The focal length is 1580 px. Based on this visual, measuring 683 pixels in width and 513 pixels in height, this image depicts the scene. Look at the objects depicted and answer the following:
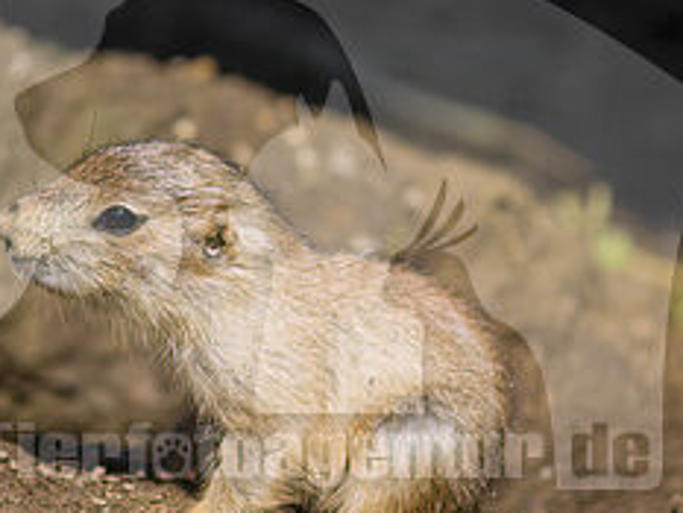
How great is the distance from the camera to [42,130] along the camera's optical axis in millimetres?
4549

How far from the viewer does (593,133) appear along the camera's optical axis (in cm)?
635

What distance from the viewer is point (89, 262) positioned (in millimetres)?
3221

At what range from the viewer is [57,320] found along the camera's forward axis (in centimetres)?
461

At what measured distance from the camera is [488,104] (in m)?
6.25

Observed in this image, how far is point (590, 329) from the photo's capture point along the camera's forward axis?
4.54m

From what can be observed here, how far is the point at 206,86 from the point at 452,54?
2025mm

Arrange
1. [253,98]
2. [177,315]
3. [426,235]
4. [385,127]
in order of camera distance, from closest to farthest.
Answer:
[177,315]
[426,235]
[253,98]
[385,127]

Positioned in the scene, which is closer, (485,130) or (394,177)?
(394,177)

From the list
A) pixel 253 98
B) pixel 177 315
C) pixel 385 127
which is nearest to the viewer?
pixel 177 315

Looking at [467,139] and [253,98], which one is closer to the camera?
[253,98]

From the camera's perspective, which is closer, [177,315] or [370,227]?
[177,315]

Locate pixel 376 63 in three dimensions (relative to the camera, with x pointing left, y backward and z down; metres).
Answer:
(-0.13, -6.27, -0.76)

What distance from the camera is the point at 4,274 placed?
449 cm

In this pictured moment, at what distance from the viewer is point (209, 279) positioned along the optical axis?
3.28 m

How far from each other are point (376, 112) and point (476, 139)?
0.38 meters

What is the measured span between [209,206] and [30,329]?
60.8 inches

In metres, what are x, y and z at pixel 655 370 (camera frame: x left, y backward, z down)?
(-0.87, -4.51, 0.32)

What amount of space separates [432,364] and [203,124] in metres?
1.50

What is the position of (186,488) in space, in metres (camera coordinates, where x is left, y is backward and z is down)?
(0.34, -3.49, 0.51)

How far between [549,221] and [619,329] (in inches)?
15.5

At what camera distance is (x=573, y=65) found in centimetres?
675

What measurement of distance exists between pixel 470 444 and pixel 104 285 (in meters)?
0.81
